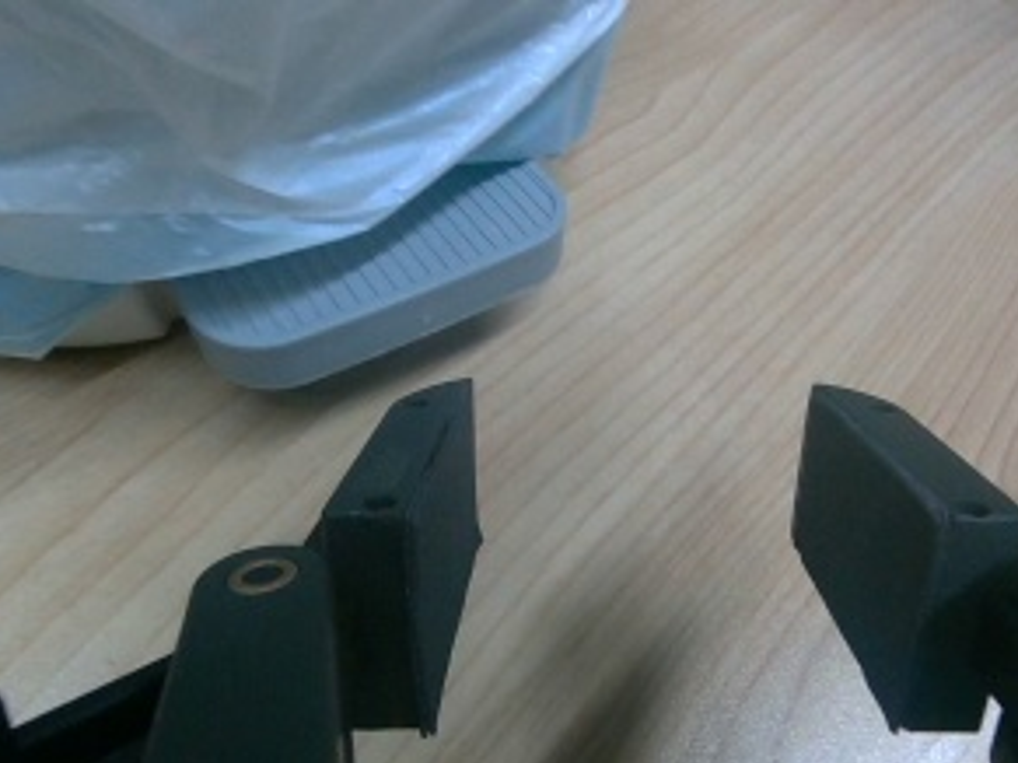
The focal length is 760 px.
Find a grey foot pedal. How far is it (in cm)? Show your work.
Pixel: (299, 313)
Endpoints: (201, 349), (561, 203)
Size in pixels = √((561 - 201)² + (349 - 203)²) = 388 px
True size ≈ 6.5 cm
Distance from the camera = focal length · true size / size in pixels = 760 · 6.5 / 388 = 12.7 cm
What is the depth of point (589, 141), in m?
0.199
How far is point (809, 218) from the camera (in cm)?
19.2
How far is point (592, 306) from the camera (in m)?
0.167
